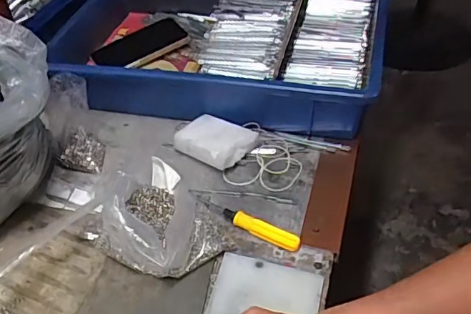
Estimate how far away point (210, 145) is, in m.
0.55
